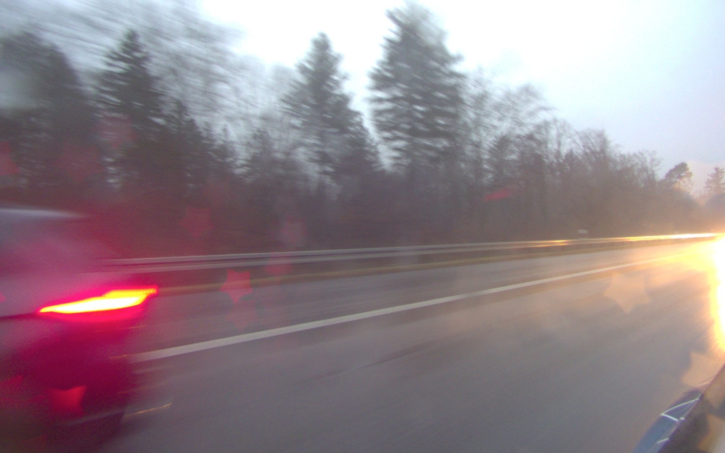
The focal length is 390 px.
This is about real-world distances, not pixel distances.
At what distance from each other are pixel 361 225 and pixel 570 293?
1492 centimetres

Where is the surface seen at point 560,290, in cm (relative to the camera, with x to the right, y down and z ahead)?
(450, 140, 888)

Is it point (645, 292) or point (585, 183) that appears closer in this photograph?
point (645, 292)

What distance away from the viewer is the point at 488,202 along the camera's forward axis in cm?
4772

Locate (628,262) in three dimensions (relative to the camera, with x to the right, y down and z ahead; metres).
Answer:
(10.78, 1.41, 15.90)

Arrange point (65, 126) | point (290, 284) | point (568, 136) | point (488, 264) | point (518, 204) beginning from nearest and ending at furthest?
point (290, 284)
point (488, 264)
point (65, 126)
point (518, 204)
point (568, 136)

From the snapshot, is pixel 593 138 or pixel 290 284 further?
pixel 593 138

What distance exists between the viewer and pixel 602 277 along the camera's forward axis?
1109 cm

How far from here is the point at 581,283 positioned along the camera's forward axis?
9.85 meters

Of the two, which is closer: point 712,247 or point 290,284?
point 290,284

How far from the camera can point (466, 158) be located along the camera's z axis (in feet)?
151

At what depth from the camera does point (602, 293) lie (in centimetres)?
862

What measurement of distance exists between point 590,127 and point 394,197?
2482 inches

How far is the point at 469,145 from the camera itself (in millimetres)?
47101

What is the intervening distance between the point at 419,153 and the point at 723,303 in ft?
105

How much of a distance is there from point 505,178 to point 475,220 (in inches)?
309

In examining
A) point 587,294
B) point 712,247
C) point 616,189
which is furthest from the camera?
point 616,189

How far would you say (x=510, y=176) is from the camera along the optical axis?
45958 millimetres

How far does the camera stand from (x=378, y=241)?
2380cm

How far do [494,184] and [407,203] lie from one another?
28843mm

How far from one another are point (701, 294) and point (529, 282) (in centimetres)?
346

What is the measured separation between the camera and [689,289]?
30.3 feet

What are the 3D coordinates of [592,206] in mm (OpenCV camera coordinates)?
(25791, -2131, 43843)
